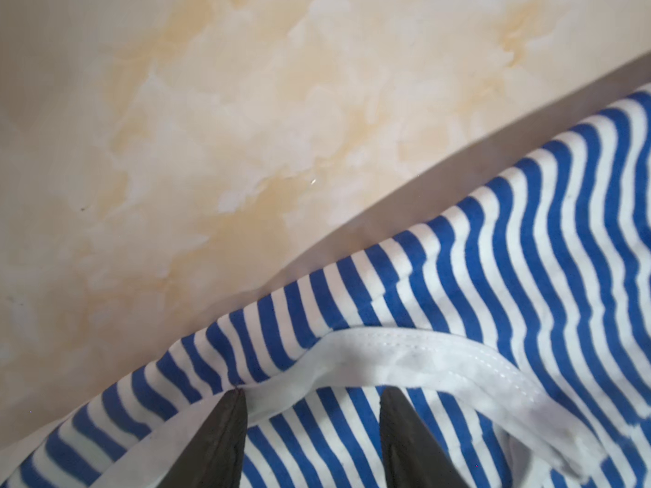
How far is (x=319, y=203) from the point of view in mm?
97

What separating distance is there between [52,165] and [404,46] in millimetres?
108

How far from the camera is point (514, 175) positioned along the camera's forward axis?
9.5 centimetres

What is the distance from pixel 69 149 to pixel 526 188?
0.441 ft

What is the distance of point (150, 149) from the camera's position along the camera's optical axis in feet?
0.289

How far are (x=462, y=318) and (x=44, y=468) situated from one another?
0.140m

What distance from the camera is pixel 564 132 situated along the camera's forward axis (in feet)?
0.331

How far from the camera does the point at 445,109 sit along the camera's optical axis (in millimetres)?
95

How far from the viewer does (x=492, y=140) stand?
0.099 meters

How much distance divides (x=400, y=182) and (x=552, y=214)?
4.8cm

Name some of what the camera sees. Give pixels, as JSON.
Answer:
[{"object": "white-edged armhole band", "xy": [414, 352]}]

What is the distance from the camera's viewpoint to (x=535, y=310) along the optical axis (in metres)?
0.107

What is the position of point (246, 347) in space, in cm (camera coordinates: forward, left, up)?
(9.6, 2.5, -3.0)

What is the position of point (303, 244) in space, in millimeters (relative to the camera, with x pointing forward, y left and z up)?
(100, 7, 0)

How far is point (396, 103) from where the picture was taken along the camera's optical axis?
9.3cm
